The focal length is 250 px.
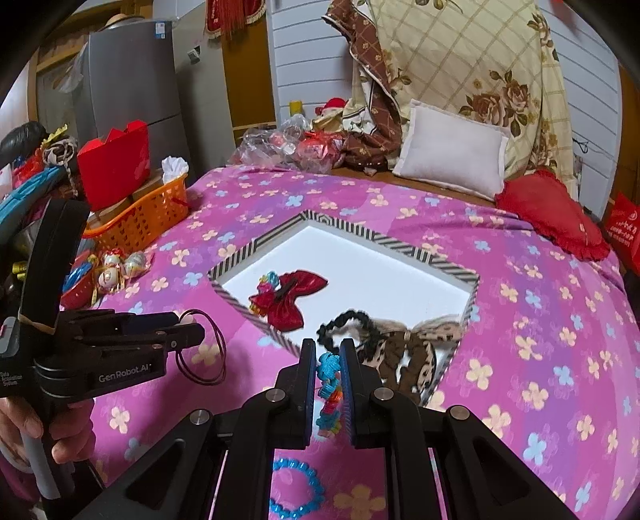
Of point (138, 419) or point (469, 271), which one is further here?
point (469, 271)

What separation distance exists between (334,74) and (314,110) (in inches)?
8.56

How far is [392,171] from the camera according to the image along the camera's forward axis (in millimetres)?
834

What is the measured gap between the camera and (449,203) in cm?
53.4

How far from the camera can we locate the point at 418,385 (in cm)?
21.5

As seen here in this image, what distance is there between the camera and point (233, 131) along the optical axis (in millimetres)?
1232

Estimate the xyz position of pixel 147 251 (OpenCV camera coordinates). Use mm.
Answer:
(-411, -76, 473)

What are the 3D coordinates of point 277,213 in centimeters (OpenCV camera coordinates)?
(-10.1, -16.1, 54.0)

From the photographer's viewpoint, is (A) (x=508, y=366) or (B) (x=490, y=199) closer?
(A) (x=508, y=366)

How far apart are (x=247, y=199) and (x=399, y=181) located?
1.652 feet

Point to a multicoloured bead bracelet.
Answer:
(329, 388)

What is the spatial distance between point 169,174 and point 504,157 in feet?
3.629

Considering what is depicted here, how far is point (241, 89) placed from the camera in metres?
1.014

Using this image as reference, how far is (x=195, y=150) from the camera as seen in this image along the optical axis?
1448mm

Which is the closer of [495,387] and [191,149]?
[495,387]

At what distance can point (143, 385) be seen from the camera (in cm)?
23.9

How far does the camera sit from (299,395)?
0.262ft

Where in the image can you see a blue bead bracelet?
(296, 488)

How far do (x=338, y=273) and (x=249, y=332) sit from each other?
0.156 meters
